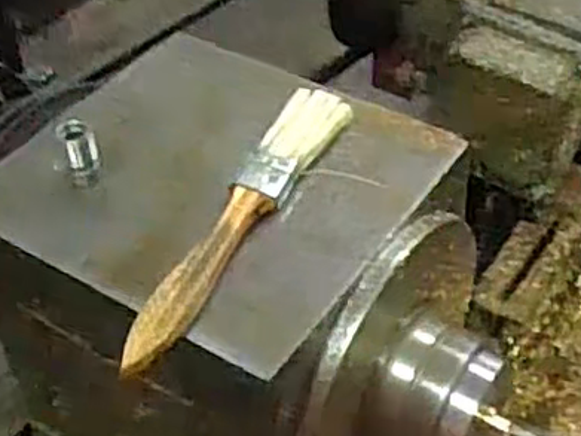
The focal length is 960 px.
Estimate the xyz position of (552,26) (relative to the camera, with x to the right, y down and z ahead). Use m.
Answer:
(0.171, -0.125, 0.620)

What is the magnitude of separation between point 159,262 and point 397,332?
10.9 centimetres

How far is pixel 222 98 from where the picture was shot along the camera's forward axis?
0.458 metres

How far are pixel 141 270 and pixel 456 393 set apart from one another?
0.457ft

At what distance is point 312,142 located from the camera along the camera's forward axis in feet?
1.380

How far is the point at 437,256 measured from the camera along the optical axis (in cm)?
42.1

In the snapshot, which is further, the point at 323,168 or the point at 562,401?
the point at 562,401

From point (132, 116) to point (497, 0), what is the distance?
307 mm

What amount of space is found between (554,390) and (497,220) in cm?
12.9

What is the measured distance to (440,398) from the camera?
1.320ft

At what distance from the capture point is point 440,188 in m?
0.422

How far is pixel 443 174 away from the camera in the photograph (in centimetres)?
42.0

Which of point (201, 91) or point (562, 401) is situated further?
point (562, 401)

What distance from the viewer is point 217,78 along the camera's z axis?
1.552 ft

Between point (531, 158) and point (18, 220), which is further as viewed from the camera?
point (531, 158)

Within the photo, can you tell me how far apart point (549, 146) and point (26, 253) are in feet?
1.189

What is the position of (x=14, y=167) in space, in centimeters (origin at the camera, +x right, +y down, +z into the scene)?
(-11.9, -2.2, 42.4)

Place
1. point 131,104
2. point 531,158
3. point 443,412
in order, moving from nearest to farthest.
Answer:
point 443,412
point 131,104
point 531,158

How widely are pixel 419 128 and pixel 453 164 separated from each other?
0.024m

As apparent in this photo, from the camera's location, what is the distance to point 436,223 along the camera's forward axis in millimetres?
413

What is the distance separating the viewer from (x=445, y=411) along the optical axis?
1.316ft

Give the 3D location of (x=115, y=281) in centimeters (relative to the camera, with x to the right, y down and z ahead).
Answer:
(-6.9, 2.5, 38.4)

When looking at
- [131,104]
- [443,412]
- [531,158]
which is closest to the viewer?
[443,412]
